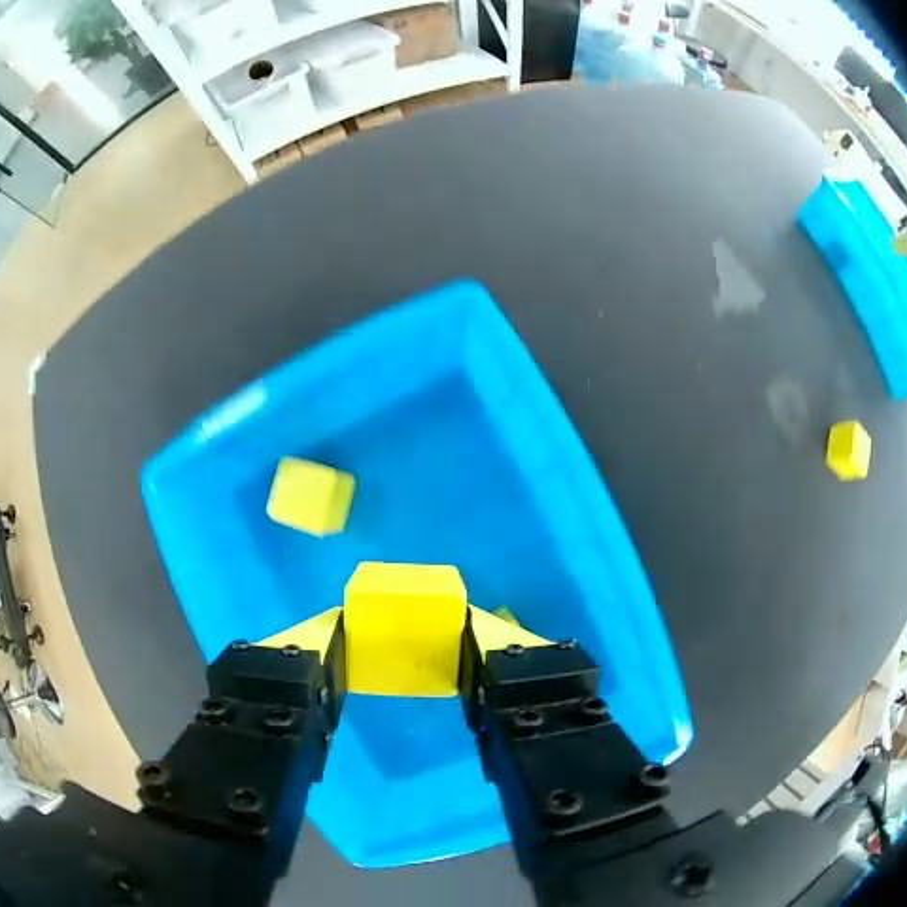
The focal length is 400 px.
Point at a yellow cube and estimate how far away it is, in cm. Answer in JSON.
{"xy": [310, 492], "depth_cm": 18.0}
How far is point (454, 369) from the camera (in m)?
0.199
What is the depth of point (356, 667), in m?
0.110
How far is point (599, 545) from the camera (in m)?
0.137
